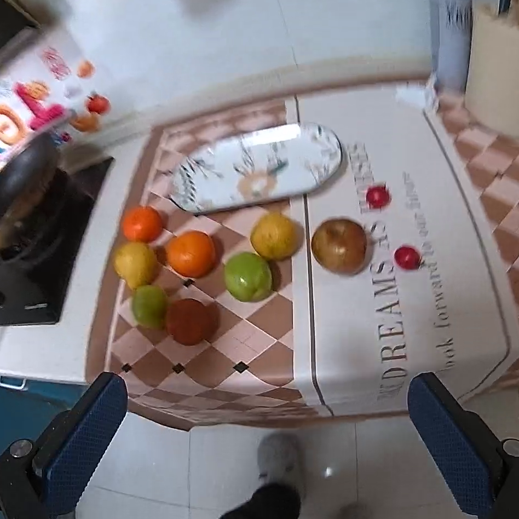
<question>the depth at the yellow fruit at pixel (x=274, y=236), in millimeters? Use a full sentence.</question>
<answer>Looking through the camera, the yellow fruit at pixel (x=274, y=236) is about 393 millimeters away.</answer>
<question>For a 100 millimeters opening, is the brown apple narrow enough? Return a boolean.</question>
<answer>true</answer>
<question>What depth does the camera see the red cherry tomato at pixel (x=407, y=258) at, in millimeters? Use a full sentence.</question>
<answer>The camera's distance to the red cherry tomato at pixel (x=407, y=258) comes out to 357 millimeters.</answer>
<question>whats closer to the camera the plate or the brown apple
Use a full sentence.</question>
<answer>Measured from the camera, the closer of the plate and the brown apple is the brown apple.</answer>
